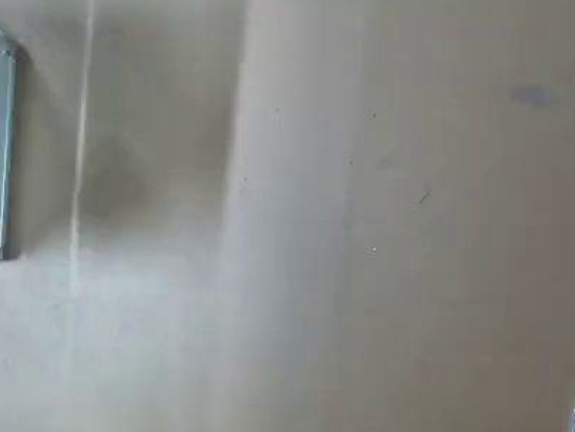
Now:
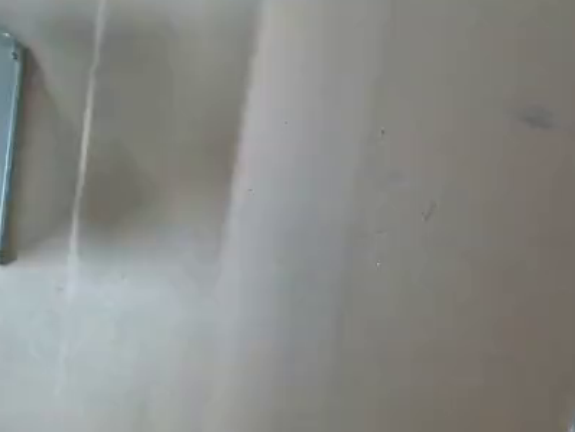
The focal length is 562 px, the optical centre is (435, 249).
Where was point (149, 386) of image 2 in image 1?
[154, 378]
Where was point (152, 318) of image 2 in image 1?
[154, 311]
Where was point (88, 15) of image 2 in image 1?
[79, 10]
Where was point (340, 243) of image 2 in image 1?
[337, 230]
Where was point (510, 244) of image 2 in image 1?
[507, 226]
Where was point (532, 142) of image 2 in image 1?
[526, 122]
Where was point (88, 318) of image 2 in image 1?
[92, 313]
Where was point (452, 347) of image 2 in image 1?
[453, 331]
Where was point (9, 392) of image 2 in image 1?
[17, 387]
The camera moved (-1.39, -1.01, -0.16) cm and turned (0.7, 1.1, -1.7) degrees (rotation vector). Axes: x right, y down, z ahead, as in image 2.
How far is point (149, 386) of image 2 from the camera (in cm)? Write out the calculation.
Same point in image 1: (154, 378)
Lens distortion: small
Corrected for the turn = (154, 378) rotated by (-0.7, -1.1, 1.7) degrees = (136, 378)
Shift in x = 136 - 149 = -13 px
Pixels from centre = 136 - 435 = -299 px
Depth = (focal length * move right - pixels from centre * move ahead) / shift = (562 * (-1.39) - (-299) * (-0.16)) / (-13) = (-781.18 - 47.84) / (-13) = -829.02 / (-13) = 63.8 cm
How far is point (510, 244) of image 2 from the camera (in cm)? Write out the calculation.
Same point in image 1: (507, 226)
Lens distortion: small
Corrected for the turn = (507, 226) rotated by (-0.7, -1.1, 1.7) degrees = (497, 235)
Shift in x = 497 - 510 = -13 px
Pixels from centre = 497 - 435 = 62 px
Depth = (focal length * move right - pixels from centre * move ahead) / shift = (562 * (-1.39) - 62 * (-0.16)) / (-13) = (-781.18 - (-9.92)) / (-13) = -771.26 / (-13) = 59.3 cm
